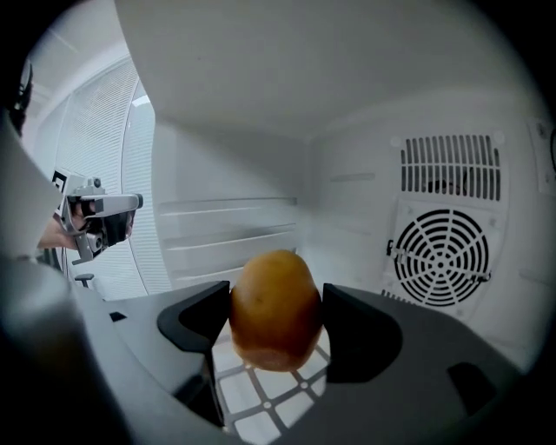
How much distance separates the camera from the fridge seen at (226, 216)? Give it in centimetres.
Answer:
~15.2 cm
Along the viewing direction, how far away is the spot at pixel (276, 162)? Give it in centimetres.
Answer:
~16.9 cm
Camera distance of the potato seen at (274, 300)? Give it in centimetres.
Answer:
~7.3 cm
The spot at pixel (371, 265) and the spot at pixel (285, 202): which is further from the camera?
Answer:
the spot at pixel (285, 202)
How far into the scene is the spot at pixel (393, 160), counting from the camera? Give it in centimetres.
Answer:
~9.2 cm
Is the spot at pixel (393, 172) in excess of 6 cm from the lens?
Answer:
yes
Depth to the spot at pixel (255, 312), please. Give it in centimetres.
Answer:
~7.0 cm
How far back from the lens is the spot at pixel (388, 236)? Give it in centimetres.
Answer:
~10.4 cm
